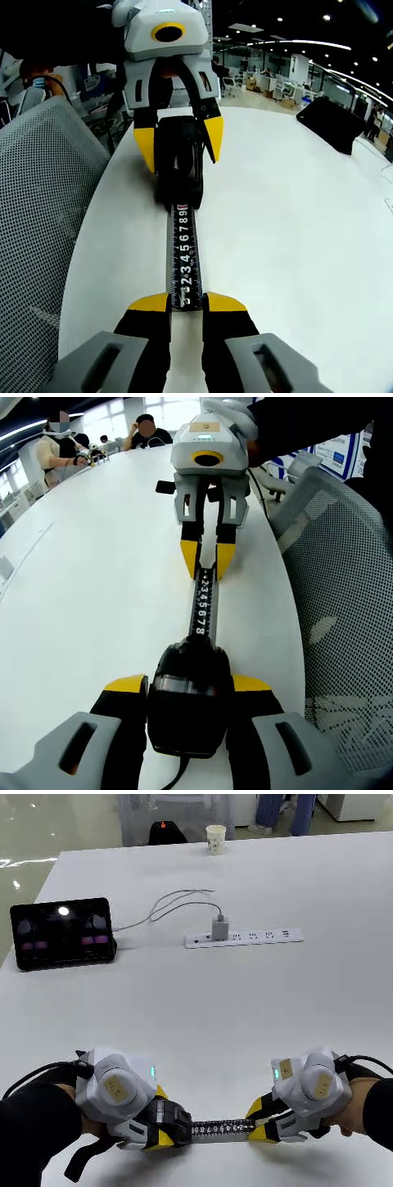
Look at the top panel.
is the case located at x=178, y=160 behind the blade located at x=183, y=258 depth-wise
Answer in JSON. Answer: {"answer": true}
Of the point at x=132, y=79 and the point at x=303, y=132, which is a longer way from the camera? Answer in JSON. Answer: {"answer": "point at x=303, y=132"}
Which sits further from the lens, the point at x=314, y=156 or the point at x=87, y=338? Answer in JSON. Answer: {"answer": "point at x=314, y=156"}
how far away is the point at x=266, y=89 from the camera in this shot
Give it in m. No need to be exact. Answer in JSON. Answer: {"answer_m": 3.28}
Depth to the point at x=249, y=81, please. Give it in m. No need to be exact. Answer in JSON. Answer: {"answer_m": 3.50}
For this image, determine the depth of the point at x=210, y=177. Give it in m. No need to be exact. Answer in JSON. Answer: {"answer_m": 0.23}
